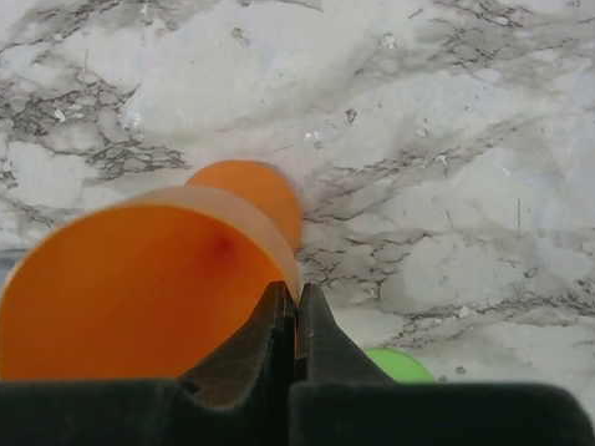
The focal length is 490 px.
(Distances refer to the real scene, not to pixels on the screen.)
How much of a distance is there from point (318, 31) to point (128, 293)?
184 mm

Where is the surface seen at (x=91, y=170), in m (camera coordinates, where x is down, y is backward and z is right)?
(-0.034, -0.318, -0.132)

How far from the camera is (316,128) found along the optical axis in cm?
28.6

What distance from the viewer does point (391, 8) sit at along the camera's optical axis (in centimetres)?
26.9

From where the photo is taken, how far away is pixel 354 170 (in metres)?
0.286

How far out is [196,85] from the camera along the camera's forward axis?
296mm

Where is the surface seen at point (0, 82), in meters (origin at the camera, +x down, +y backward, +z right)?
(-0.090, -0.320, -0.191)

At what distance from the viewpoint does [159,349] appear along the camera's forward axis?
175mm

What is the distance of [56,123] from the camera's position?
31.7 centimetres

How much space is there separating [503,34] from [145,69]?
0.683ft

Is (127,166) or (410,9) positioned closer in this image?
(410,9)

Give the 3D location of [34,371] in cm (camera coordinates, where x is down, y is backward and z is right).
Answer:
(4.2, -13.9, -7.4)

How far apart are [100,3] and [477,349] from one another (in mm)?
309

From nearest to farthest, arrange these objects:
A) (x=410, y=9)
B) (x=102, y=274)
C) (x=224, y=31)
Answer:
(x=102, y=274) < (x=410, y=9) < (x=224, y=31)

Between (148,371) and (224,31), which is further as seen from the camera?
(224,31)

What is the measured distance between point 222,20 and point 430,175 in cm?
15.1

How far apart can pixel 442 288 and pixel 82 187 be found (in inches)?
9.29

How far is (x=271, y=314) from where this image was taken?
113 millimetres

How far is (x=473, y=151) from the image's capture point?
0.891 ft

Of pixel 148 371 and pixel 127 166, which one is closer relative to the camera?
pixel 148 371

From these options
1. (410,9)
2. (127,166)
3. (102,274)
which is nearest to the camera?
(102,274)

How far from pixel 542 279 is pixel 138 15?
28.4 centimetres

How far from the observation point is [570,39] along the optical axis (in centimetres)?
25.4
